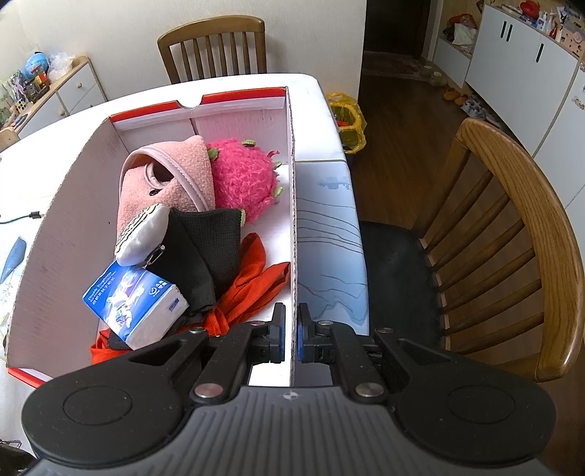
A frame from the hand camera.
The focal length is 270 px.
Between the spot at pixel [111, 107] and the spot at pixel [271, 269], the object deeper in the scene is the spot at pixel [111, 107].
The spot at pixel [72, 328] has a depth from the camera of 0.182 m.
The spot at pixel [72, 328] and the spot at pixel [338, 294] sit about 0.254 m from each other.
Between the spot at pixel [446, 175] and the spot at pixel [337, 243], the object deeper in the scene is the spot at pixel [446, 175].
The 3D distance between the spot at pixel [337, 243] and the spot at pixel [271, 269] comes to 0.075 m.
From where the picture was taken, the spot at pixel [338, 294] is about 0.242 m away.
